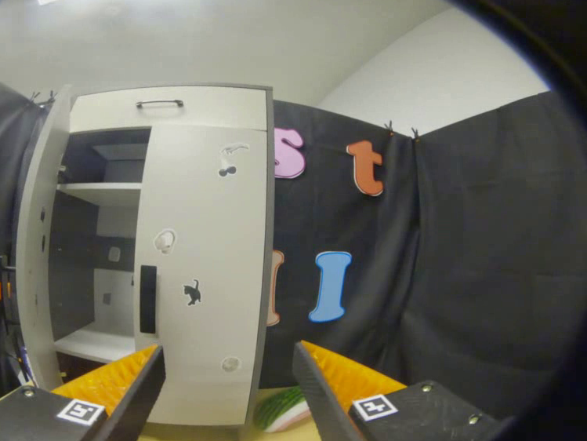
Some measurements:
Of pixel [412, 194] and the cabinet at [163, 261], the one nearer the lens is the cabinet at [163, 261].
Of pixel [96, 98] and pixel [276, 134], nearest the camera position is pixel [96, 98].
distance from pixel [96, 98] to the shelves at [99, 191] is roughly thirty centimetres
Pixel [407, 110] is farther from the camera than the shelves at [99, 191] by ninety-one centimetres.
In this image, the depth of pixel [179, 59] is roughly one hundred sixty-three centimetres.
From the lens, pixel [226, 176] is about fifty centimetres away.
